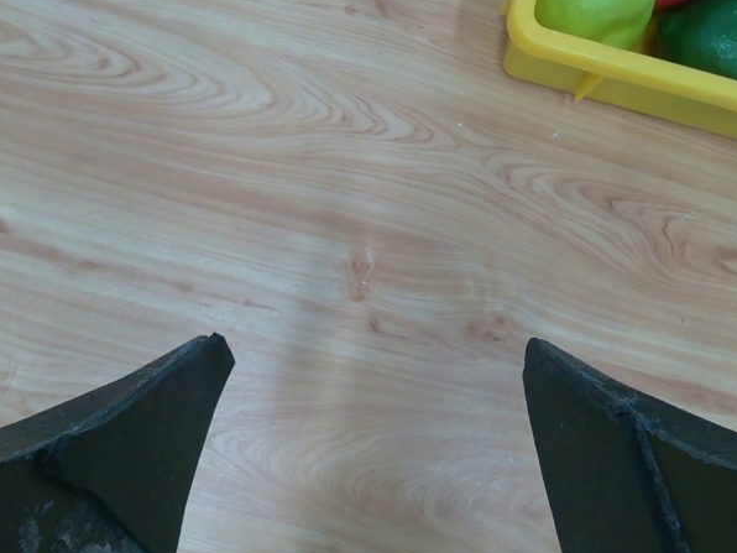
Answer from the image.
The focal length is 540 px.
> If you measured straight from the spot at (453, 453) to the spot at (328, 31) with a ruler, what would you get (inches)? Leave out the unit.
10.8
> How much distance separates the camera from the spot at (111, 453) (inches)? Leave out the unit.
3.5
> Do you think the spot at (42, 476) or the spot at (328, 31) is closer to the camera?
spot at (42, 476)
